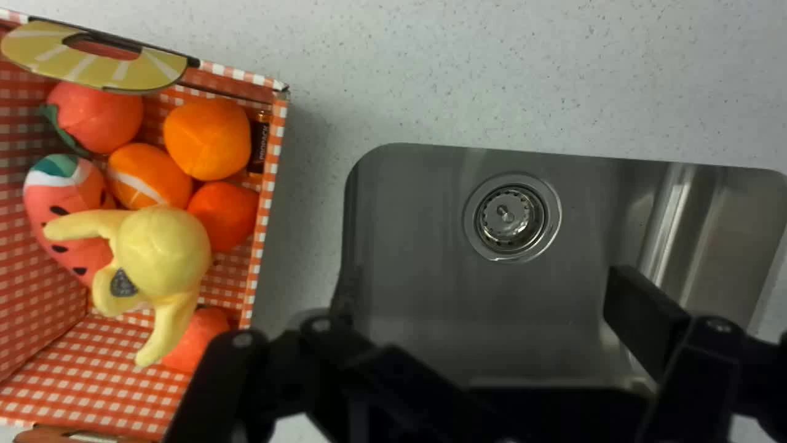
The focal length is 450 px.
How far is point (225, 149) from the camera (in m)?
0.297
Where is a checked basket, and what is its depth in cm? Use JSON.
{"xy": [258, 246], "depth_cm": 26.7}
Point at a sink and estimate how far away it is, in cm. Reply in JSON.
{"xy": [430, 271], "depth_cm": 53.7}
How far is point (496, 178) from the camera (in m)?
0.516
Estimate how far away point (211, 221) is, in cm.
30.6
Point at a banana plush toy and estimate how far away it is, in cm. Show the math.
Location: (163, 252)
Edge pixels: (92, 300), (202, 224)
Apparent size = √((202 - 92)² + (300 - 224)²) = 134 px
True size ≈ 7.5 cm
Distance = focal length × true size / apparent size = 450 × 7.5 / 134 = 25.2 cm
